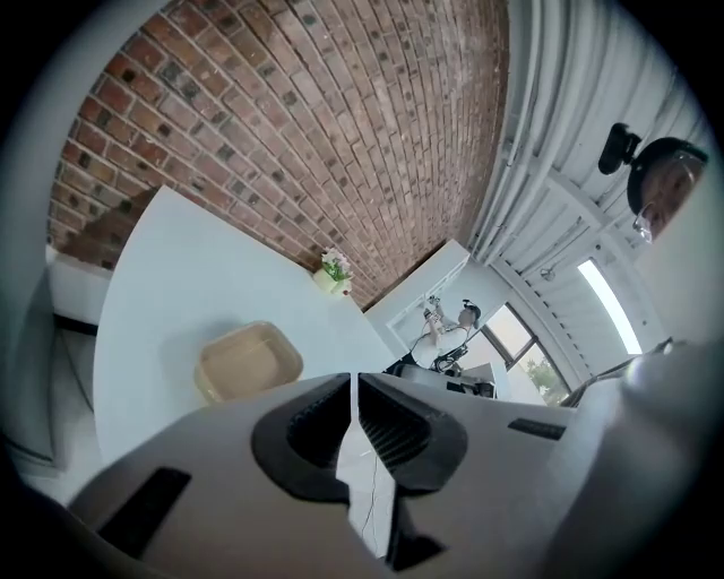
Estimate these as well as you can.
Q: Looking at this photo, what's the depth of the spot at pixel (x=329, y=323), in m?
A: About 0.626 meters.
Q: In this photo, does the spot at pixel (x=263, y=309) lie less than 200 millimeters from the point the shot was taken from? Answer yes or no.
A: No.
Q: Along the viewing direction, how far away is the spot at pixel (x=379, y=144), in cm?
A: About 53.2 centimeters.
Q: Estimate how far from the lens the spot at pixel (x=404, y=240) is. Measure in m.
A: About 1.190 meters.
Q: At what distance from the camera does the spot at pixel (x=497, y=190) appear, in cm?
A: About 122.2 centimeters.
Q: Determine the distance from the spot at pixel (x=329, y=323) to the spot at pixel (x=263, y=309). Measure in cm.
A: About 29.8 centimeters.
